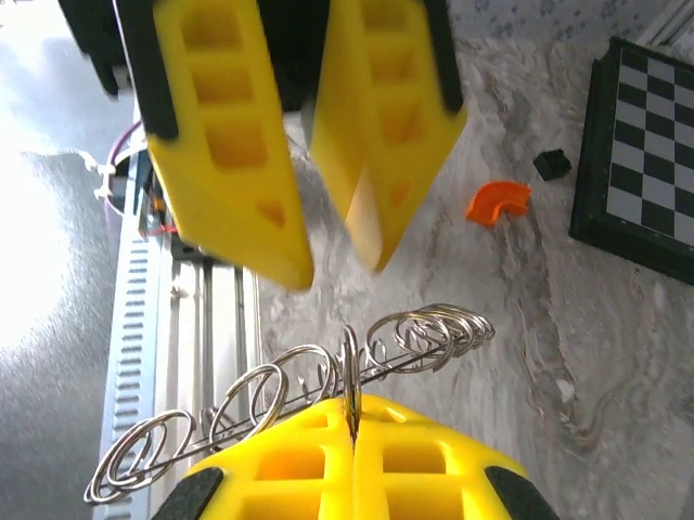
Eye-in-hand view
the point at column 449, row 491 depth value (cm)	5.9
distance camera to the point at column 620, row 463 (cm)	38.9
measured depth of the point at column 403, row 27 (cm)	9.3
line length the point at column 403, row 27 to the point at column 620, row 463 (cm)	45.1
the point at column 105, row 185 distance from lens (cm)	43.8
the point at column 213, row 114 compared to the point at column 312, row 225, nearer	point at column 213, row 114
